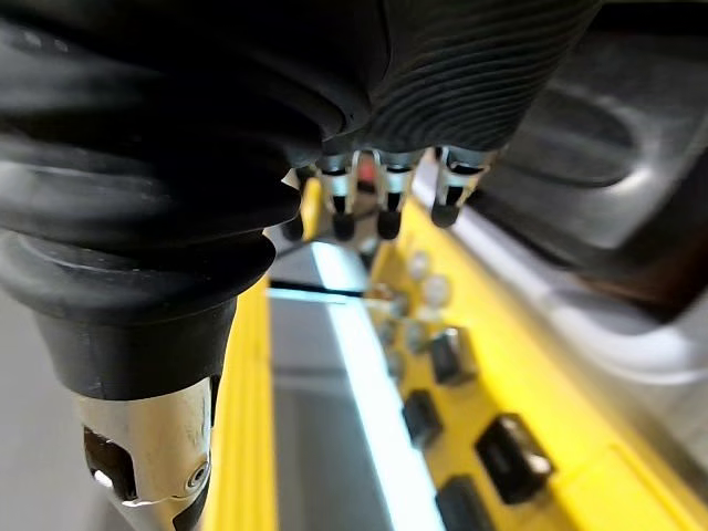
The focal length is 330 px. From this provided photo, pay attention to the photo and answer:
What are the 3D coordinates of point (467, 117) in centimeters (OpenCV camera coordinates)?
(2.9, -3.9, 8.1)

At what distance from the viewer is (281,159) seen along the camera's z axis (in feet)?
0.198

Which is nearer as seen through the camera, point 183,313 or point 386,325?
point 183,313

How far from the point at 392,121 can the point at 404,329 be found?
88.5 cm

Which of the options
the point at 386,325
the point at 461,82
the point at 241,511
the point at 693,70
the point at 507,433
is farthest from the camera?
the point at 386,325

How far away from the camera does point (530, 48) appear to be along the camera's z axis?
6.2 centimetres

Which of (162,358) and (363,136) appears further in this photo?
(363,136)

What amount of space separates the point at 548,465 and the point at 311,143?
616 millimetres

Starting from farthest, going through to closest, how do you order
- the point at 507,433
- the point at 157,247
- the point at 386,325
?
the point at 386,325, the point at 507,433, the point at 157,247

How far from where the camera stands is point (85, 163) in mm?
46

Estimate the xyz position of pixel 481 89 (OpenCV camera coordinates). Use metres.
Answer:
(0.029, -0.041, 0.073)

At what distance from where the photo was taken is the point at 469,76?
6.9 centimetres

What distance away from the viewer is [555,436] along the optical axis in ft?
1.635

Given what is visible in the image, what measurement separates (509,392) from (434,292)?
28.3 cm

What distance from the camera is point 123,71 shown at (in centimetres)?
4.0

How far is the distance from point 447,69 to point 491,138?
0.029 metres

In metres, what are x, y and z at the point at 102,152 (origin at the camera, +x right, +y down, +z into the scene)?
(-0.033, -0.017, 0.045)

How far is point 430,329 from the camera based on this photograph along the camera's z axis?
0.822 meters

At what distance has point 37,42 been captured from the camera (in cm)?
3.7

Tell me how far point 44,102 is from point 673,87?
8.48 inches

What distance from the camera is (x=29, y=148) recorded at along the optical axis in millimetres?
44

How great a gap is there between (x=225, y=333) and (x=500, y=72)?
0.078m

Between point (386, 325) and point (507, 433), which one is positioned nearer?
point (507, 433)
